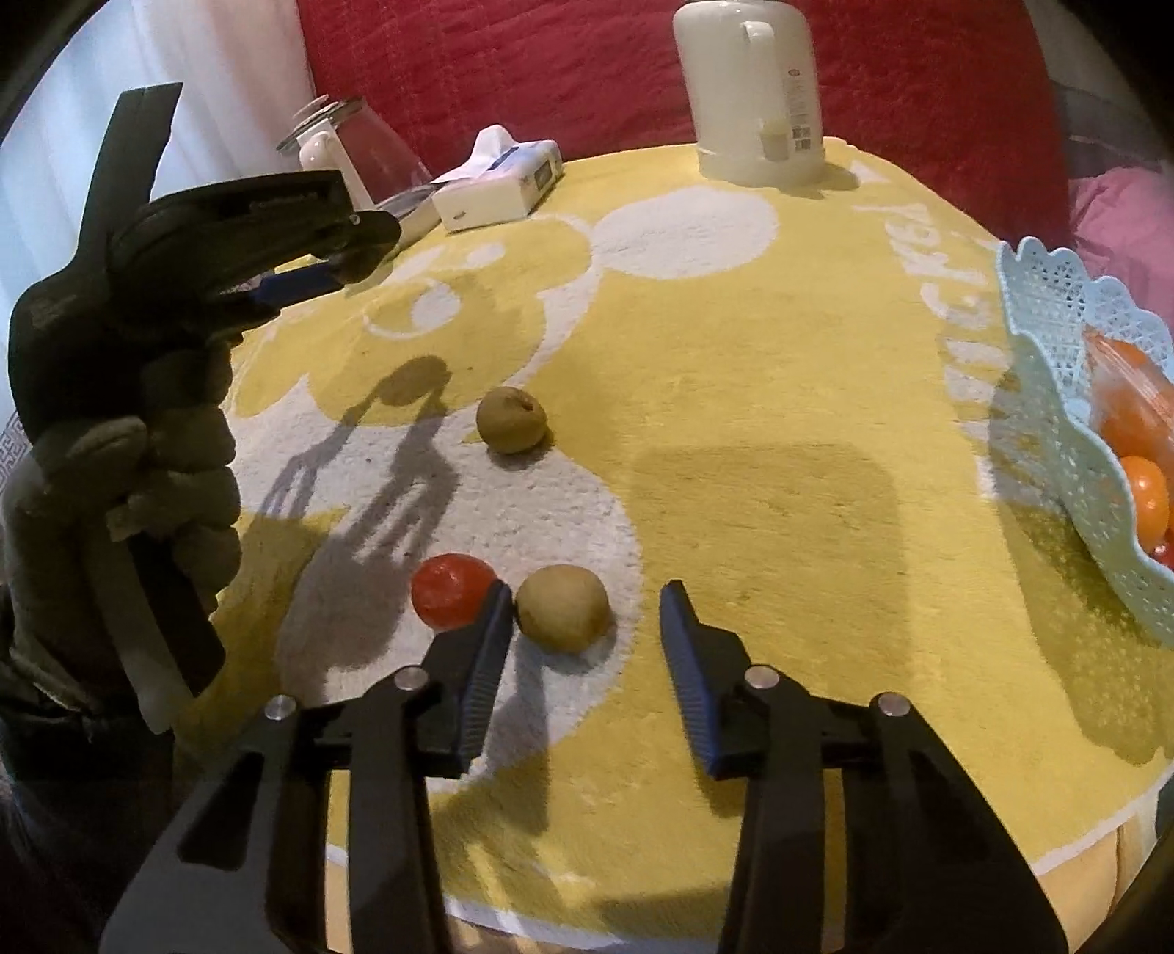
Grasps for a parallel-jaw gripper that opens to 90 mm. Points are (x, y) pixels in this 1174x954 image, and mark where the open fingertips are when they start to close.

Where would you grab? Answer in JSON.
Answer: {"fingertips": [[464, 459], [569, 404]]}

